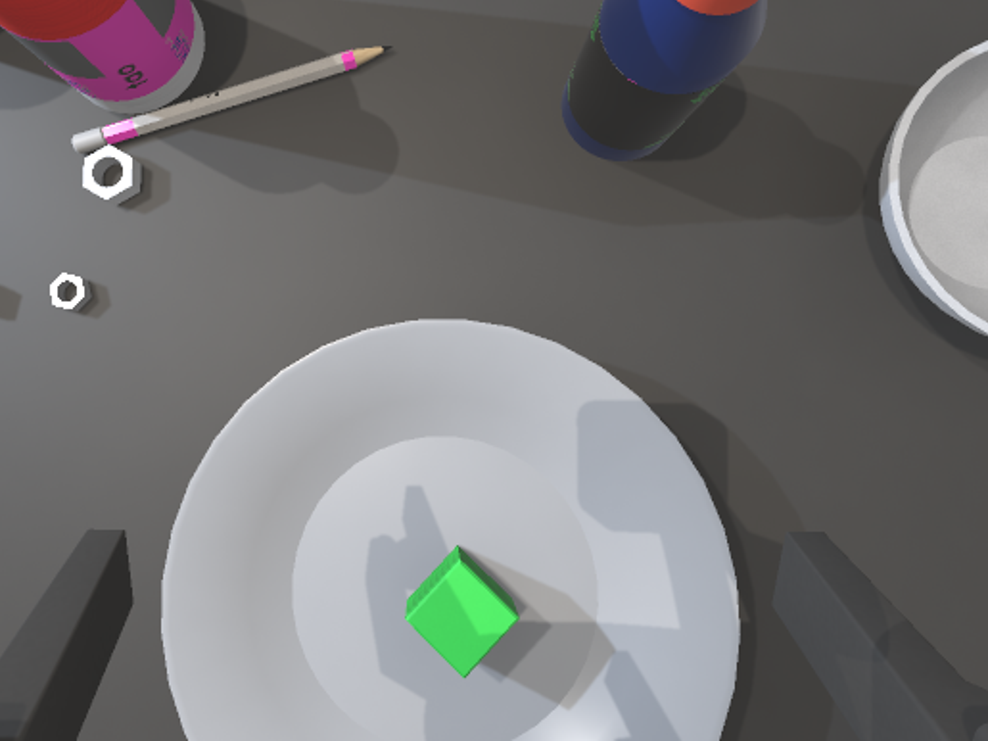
Input: The plate @ <423, 482> closer than 18 inches to the fingertips? Write 1 for yes and 0 for no.
Output: 1
Input: The cube @ <461, 611> closer than 5 inches to the fingertips? Write 1 for yes and 0 for no.
Output: 0
Input: Pixel <144, 607> closer than 23 inches to the fingertips? Write 1 for yes and 0 for no.
Output: 1
Input: The nut @ <98, 169> closer than 5.6 inches to the fingertips? Write 1 for yes and 0 for no.
Output: 0
Input: The bottle @ <680, 18> closer than 4 inches to the fingertips? Write 1 for yes and 0 for no.
Output: 0
